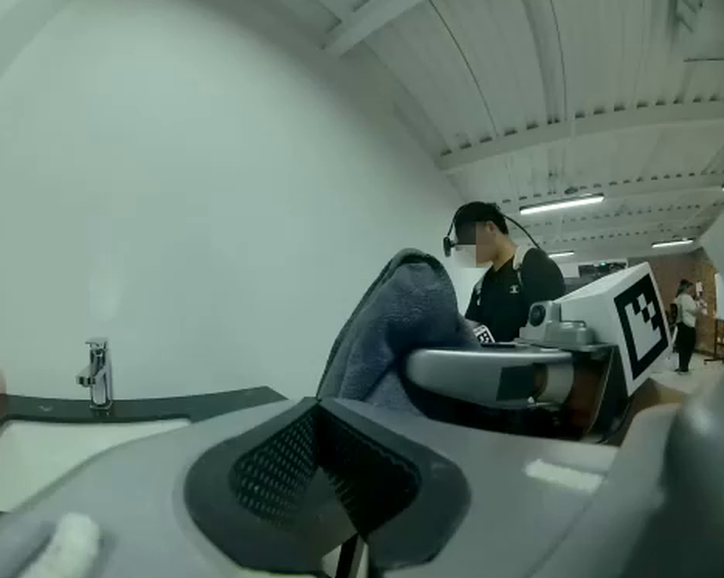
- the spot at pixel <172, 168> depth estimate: 51 cm.
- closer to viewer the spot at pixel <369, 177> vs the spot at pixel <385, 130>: The spot at pixel <369, 177>.
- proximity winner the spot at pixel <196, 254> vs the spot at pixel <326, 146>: The spot at pixel <196, 254>.
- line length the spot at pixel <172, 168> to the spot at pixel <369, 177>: 108 cm.
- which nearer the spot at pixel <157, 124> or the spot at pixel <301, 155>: The spot at pixel <157, 124>.
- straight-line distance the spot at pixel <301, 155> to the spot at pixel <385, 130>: 104 cm.
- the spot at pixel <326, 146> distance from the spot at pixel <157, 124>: 79 cm.
